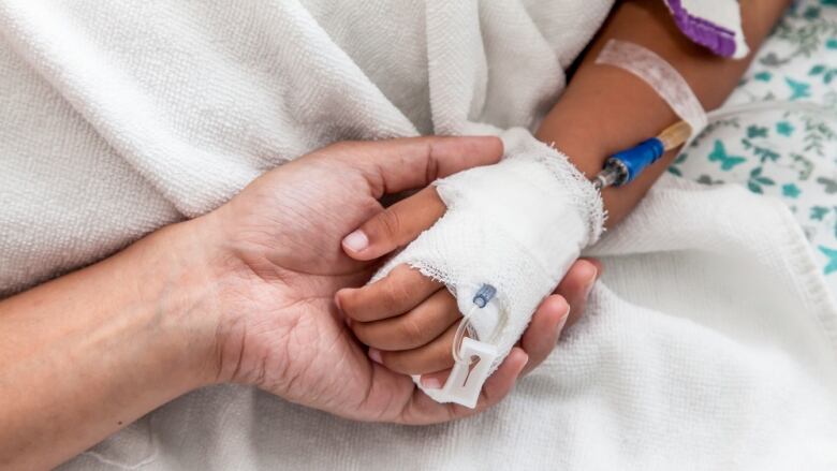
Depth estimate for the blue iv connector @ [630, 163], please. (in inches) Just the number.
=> 16.8
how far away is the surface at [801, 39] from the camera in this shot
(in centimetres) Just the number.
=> 48.7
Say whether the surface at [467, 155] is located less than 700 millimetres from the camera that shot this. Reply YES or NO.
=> YES
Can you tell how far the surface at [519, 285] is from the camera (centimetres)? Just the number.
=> 38.5
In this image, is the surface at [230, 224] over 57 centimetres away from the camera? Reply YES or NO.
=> NO
